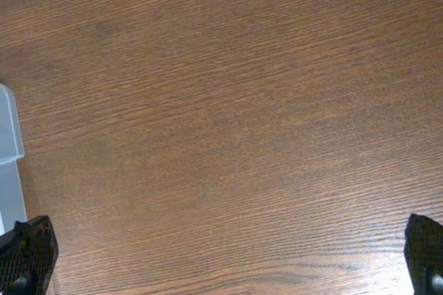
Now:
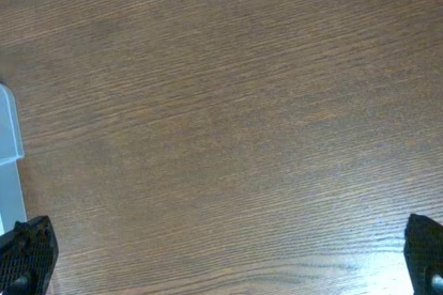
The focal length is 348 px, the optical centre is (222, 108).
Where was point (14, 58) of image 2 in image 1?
[14, 58]
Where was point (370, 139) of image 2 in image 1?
[370, 139]
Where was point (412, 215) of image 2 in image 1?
[412, 215]
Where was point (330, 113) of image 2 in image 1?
[329, 113]
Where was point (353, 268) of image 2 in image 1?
[353, 268]
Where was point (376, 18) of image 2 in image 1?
[375, 18]
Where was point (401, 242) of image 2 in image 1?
[401, 242]
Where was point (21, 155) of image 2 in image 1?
[22, 155]
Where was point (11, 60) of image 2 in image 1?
[11, 61]
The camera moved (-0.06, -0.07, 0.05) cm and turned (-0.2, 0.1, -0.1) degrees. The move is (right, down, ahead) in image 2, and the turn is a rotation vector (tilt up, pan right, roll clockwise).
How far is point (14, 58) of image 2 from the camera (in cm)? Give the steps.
Match in image 1: (14, 58)
Lens distortion: small
With the camera's turn undone = (14, 58) rotated by (0.2, -0.1, 0.1) degrees = (13, 56)
Shift in y = 56 − 58 = -2 px, too small to triangulate
Estimated depth ≈ 32.6 cm
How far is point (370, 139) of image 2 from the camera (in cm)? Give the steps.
Match in image 1: (370, 139)
Lens distortion: small
With the camera's turn undone = (370, 139) rotated by (0.2, -0.1, 0.1) degrees = (369, 138)
Shift in x = 369 − 370 = -1 px, too small to triangulate
Estimated depth ≈ 30.1 cm
